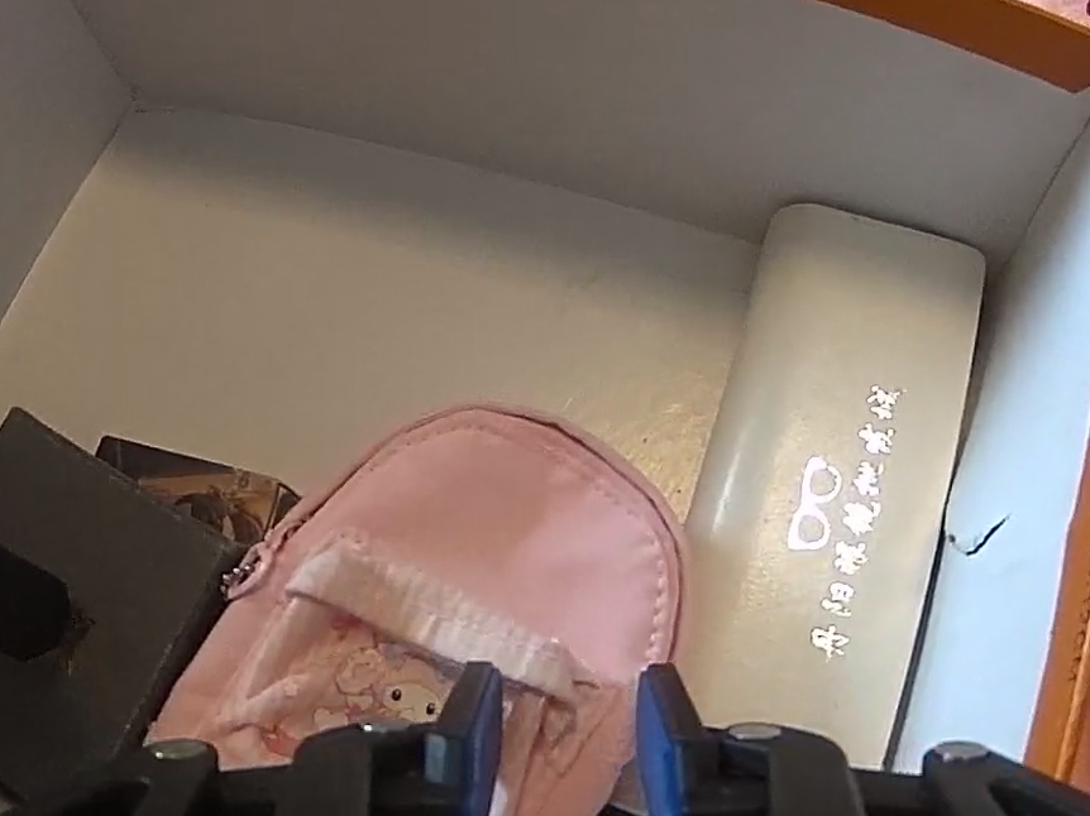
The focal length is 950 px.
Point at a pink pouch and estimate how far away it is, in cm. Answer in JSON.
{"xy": [500, 536], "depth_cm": 18.6}
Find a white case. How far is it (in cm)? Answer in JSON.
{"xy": [816, 513], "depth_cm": 21.0}
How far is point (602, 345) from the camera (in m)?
0.257
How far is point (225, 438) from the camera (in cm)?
25.2
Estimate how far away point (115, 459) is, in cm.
22.9
